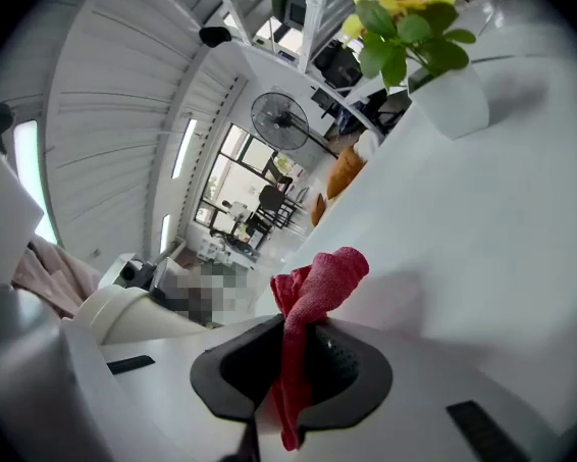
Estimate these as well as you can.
What depth would a depth sensor at the camera report for the spot at pixel (x=235, y=339)? Give it in cm. Tell me briefly. Answer: It's 6.6 centimeters away.
Where in the image do you see a red cloth, and how far from the camera (in cm)? If something is missing from the image, reply 'None'. Answer: (x=315, y=278), 9.5 centimeters
How distant is the spot at pixel (x=347, y=328) from the spot at pixel (x=245, y=183)? Give it in cm. Tell me briefly. Answer: I'd say 462.8 centimeters.
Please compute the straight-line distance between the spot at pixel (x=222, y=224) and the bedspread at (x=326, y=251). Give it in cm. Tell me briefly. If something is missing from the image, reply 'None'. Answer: None
